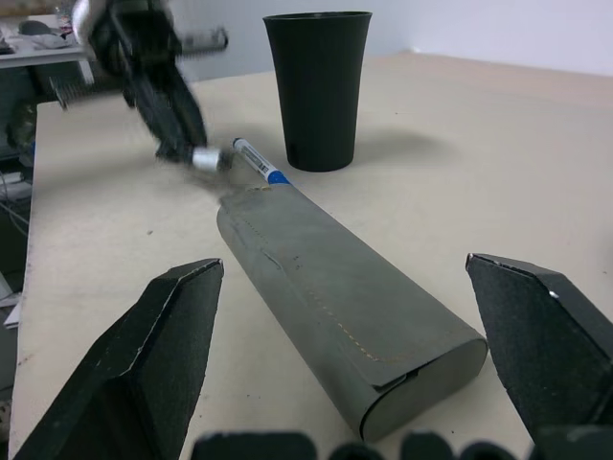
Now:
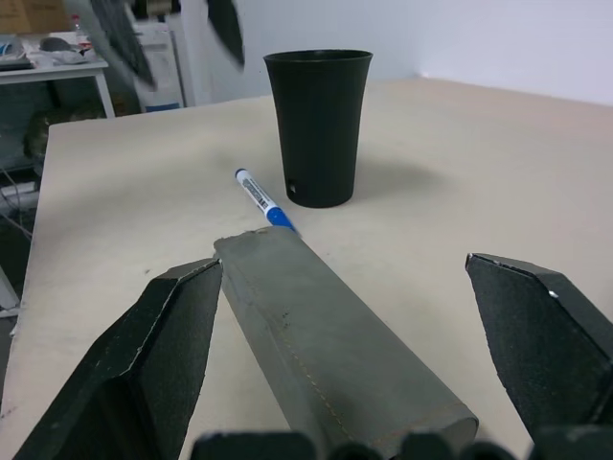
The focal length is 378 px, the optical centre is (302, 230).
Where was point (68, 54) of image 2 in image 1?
[49, 37]
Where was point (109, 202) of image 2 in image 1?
[107, 172]
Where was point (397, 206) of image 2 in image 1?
[397, 169]
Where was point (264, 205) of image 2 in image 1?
[265, 169]
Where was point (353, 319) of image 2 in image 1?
[364, 260]
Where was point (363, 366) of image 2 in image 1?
[377, 299]
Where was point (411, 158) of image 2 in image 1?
[407, 126]
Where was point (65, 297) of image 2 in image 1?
[70, 259]
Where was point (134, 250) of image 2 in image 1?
[136, 215]
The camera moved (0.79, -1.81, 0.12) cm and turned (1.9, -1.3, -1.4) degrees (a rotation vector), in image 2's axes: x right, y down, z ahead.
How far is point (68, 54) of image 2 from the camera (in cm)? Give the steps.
Match in image 1: (49, 37)
Lens distortion: small
Without the rotation = (49, 37) rotated by (-1.9, 1.3, 1.4) degrees = (70, 49)
Shift in y = 49 - 54 = -5 px, too small to triangulate
Estimated depth ≈ 148.1 cm
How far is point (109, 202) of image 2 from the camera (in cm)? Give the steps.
Match in image 1: (107, 172)
Lens distortion: small
Without the rotation = (107, 172) rotated by (-1.9, 1.3, 1.4) degrees = (120, 181)
Shift in y = 181 - 202 = -21 px
Pixels from centre = 181 - 230 = -49 px
Depth = (focal length × move down - pixels from centre × move ahead) / shift = (378 × (-1.81) - (-49) × 0.12) / (-21) = (-684.18 - (-5.88)) / (-21) = -678.3 / (-21) = 32.3 cm
